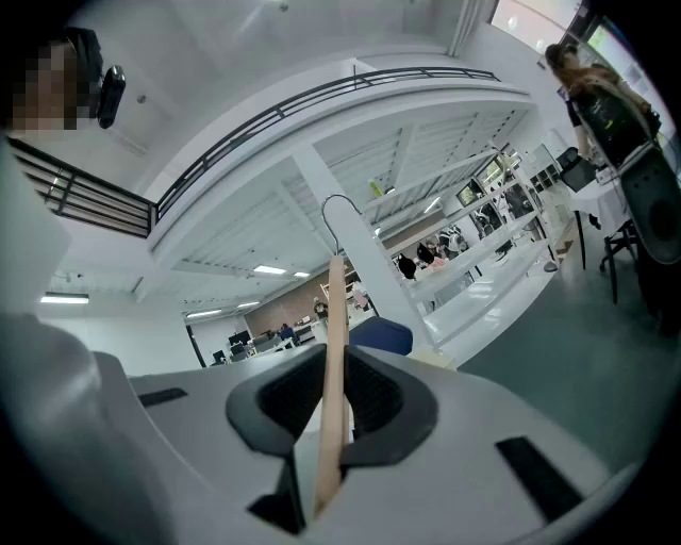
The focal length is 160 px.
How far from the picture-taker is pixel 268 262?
398.5cm

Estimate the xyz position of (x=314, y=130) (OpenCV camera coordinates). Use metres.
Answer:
(-0.234, -1.362, 1.314)

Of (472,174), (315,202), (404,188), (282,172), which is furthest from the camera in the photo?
(315,202)

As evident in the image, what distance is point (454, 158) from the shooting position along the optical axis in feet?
9.92

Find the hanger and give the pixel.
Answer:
(334, 351)

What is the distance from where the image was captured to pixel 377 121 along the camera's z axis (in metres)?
1.30

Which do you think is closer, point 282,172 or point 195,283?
point 282,172

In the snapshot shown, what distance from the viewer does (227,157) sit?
4.263 ft

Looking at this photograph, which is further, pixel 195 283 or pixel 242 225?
pixel 195 283

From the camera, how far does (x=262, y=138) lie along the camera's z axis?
1268 mm

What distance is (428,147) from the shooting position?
7.893ft

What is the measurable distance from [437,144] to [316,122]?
2.60m

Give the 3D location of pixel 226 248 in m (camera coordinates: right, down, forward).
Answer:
(-2.003, -0.324, 2.534)

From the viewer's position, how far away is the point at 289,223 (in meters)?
2.89

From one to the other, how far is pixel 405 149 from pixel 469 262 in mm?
1970

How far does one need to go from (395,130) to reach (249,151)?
1952mm

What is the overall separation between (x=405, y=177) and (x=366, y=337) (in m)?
3.60

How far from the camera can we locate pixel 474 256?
1217 millimetres
